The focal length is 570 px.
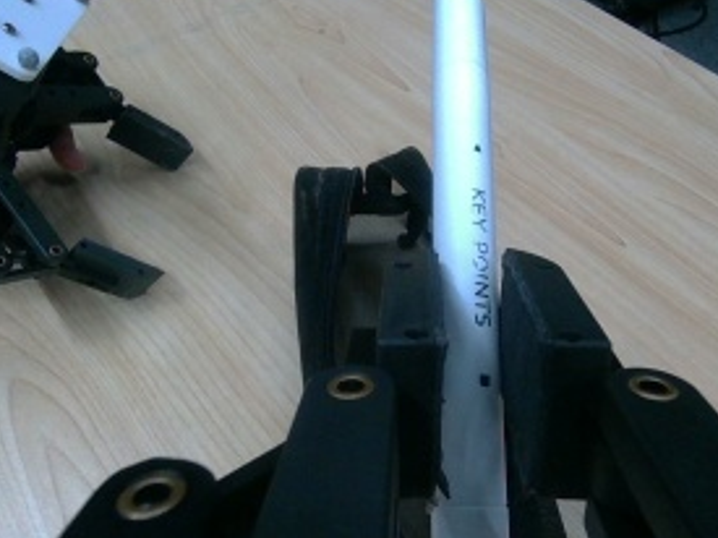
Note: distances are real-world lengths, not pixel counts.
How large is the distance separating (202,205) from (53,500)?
0.16m

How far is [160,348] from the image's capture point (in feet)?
0.90

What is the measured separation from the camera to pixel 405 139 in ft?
1.18

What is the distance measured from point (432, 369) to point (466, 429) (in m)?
0.02

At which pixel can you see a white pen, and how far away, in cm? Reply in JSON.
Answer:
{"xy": [466, 207], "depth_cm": 11.0}

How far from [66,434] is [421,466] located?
223 mm

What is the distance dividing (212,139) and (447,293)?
0.29m

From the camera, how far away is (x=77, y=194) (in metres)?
0.34

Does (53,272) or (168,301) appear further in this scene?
(168,301)

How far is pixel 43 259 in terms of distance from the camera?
0.25 metres

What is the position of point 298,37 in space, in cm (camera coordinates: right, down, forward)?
(-4.3, -17.0, 42.5)

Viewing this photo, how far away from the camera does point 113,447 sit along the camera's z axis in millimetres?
248

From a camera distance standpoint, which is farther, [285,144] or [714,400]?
[285,144]

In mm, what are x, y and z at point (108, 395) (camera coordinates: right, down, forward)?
(-110, 56, 262)

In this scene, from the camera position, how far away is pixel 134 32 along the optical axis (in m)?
0.43

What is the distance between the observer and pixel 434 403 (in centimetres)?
7.6

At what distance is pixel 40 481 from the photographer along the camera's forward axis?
24.1 centimetres

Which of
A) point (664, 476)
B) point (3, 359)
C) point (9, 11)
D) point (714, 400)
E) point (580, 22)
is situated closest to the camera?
point (664, 476)
